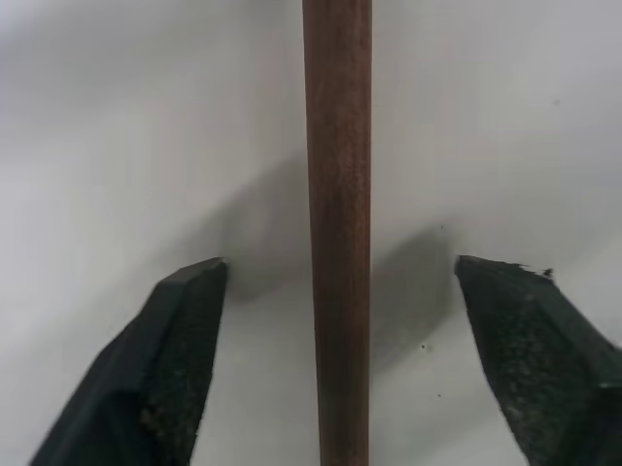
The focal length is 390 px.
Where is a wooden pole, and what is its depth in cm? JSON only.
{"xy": [337, 24], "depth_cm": 7.0}
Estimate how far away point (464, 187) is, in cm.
11.0
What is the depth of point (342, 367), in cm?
9.0
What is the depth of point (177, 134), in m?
0.10
